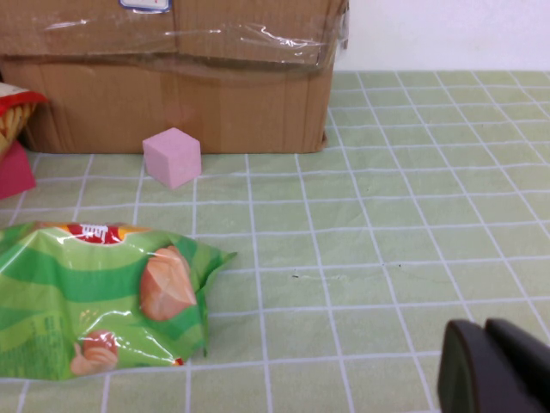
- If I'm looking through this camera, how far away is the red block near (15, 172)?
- about 438 mm
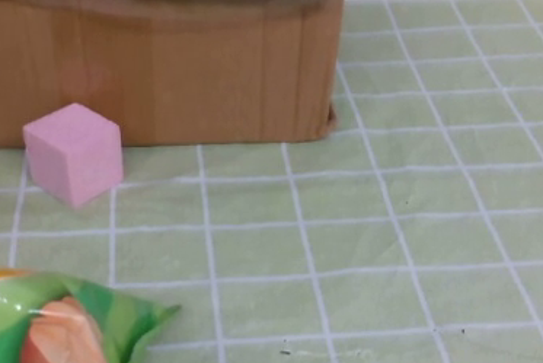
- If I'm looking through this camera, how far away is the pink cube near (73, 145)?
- about 453 mm
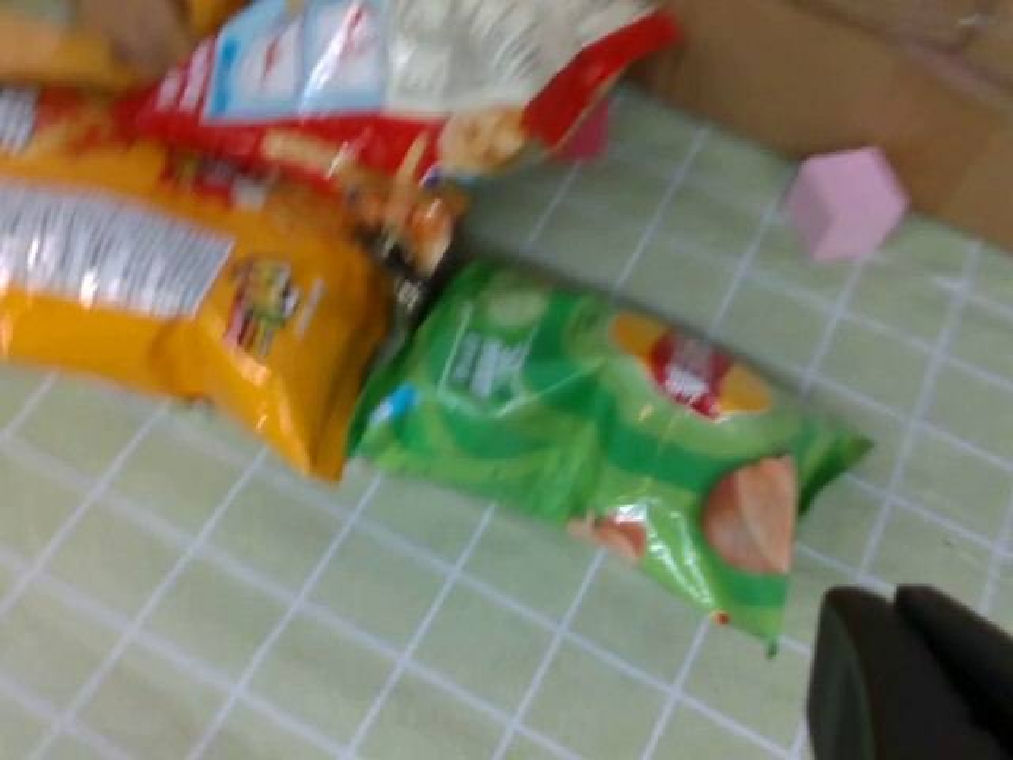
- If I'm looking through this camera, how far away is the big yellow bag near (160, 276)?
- about 363 mm
